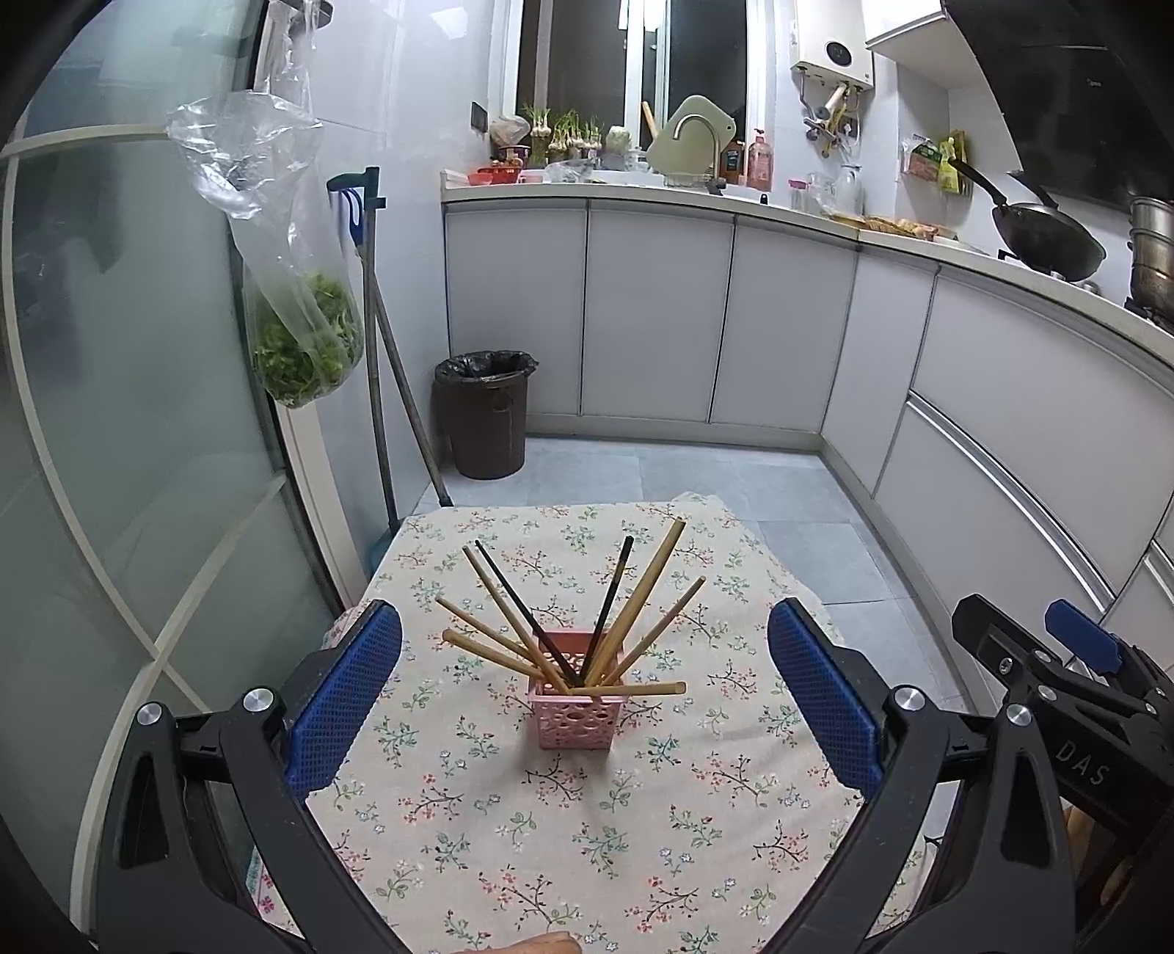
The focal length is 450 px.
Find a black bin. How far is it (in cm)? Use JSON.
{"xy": [478, 385], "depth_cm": 108.5}
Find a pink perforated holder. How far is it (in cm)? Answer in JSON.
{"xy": [569, 720], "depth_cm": 34.6}
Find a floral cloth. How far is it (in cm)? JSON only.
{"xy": [690, 836], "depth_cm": 29.7}
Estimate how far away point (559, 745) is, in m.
0.373
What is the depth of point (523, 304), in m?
1.226
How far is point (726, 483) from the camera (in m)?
1.285
